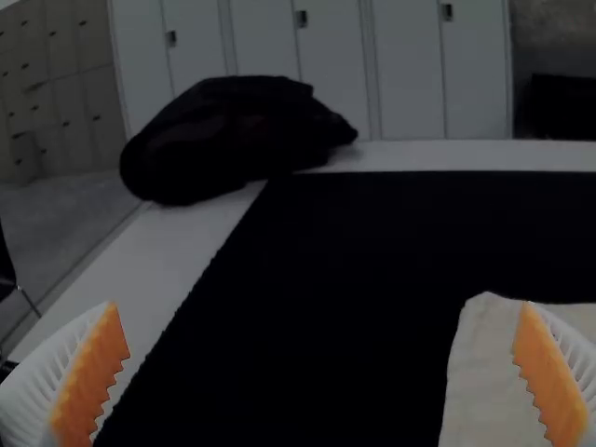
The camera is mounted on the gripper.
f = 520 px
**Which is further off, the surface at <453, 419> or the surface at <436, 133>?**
the surface at <436, 133>

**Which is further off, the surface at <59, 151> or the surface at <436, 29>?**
the surface at <59, 151>

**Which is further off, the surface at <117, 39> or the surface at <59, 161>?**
the surface at <59, 161>

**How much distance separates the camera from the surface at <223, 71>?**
~3.48 meters

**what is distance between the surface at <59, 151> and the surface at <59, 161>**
~0.10 meters

